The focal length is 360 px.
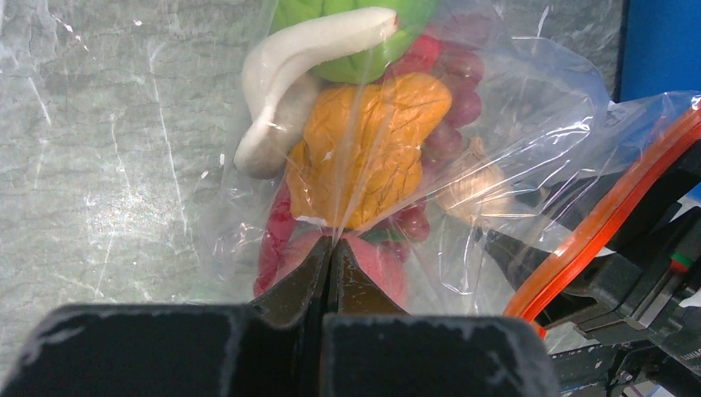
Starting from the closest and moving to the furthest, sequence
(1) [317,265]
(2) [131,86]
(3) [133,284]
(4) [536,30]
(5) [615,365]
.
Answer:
(1) [317,265], (2) [131,86], (3) [133,284], (4) [536,30], (5) [615,365]

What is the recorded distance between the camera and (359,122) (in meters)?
0.153

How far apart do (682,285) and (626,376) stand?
42.4 centimetres

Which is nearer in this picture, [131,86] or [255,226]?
[131,86]

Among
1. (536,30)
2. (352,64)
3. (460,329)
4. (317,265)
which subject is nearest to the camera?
(460,329)

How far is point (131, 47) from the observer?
16.0 cm

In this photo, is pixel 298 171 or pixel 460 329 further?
pixel 298 171

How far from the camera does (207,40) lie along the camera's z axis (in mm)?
169

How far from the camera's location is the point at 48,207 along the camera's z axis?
0.173 metres

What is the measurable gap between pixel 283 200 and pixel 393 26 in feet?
0.304

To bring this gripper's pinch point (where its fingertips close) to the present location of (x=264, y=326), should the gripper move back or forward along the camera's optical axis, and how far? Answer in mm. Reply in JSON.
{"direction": "back", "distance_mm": 110}

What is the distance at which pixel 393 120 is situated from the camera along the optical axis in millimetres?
155

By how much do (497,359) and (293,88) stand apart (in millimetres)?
134

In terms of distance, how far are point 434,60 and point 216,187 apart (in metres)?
0.133

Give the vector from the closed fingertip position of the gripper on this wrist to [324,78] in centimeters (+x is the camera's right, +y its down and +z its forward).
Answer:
(-0.4, -6.9, 0.0)

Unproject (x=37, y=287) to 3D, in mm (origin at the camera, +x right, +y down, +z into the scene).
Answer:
(-164, 46, 186)

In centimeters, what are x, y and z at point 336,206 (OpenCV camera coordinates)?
(-0.6, 0.3, 16.3)

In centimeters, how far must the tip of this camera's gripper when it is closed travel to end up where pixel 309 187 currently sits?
3.2

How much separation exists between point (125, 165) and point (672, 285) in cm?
25.2

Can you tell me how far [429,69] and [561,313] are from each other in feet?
0.485

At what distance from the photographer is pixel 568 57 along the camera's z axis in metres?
0.241

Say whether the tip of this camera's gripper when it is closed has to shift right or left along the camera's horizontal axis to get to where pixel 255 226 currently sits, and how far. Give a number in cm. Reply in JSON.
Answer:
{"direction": "left", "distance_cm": 5.0}

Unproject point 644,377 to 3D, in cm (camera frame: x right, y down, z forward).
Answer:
(39.2, 23.5, 46.9)

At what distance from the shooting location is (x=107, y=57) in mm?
159

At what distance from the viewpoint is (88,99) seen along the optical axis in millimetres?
162

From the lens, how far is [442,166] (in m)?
0.195
